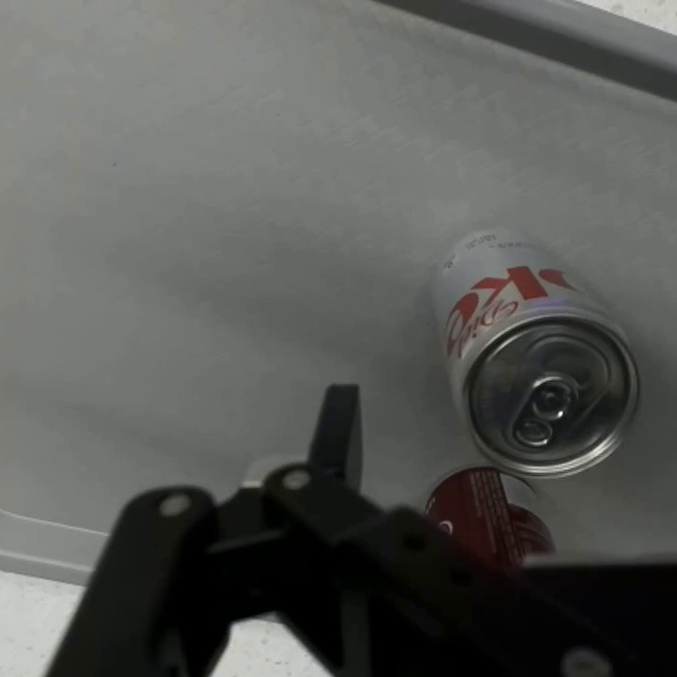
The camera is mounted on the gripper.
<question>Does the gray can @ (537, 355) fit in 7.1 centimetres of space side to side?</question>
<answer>yes</answer>
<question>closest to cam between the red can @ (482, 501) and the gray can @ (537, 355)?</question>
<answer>the gray can</answer>
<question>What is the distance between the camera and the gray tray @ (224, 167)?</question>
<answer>10.8 inches</answer>
